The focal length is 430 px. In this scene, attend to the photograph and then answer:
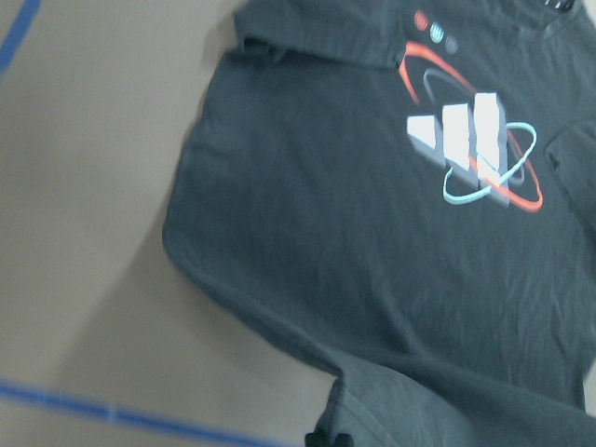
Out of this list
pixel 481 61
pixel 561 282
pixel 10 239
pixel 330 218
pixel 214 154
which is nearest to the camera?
pixel 10 239

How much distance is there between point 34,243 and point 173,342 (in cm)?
12.5

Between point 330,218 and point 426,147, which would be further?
point 426,147

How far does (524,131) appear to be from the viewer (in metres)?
0.523

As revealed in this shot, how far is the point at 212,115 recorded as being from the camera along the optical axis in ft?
1.195

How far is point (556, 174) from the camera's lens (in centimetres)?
54.2

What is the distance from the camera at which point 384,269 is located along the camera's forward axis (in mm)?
428

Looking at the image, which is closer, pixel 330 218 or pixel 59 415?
pixel 59 415

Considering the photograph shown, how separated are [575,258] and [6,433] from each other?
2.039 ft

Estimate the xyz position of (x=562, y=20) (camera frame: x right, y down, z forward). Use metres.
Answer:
(0.342, -0.267, 0.558)

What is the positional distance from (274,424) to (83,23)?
14.09 inches

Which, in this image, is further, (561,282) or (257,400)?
(561,282)

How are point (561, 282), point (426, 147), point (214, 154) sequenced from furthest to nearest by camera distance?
1. point (561, 282)
2. point (426, 147)
3. point (214, 154)

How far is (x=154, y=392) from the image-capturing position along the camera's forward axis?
1.101 feet

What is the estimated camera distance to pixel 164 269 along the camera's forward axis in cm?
34.3

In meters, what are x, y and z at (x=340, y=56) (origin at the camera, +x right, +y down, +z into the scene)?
(0.040, -0.163, 0.416)

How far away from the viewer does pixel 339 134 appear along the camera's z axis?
414 mm

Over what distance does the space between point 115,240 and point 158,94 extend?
0.397 ft

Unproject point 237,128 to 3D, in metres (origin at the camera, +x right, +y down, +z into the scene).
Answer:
(-0.052, -0.084, 0.373)

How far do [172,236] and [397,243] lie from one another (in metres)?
0.219

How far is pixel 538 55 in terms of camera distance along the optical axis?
0.540 meters

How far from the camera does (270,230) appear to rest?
1.248ft

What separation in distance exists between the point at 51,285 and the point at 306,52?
0.950ft
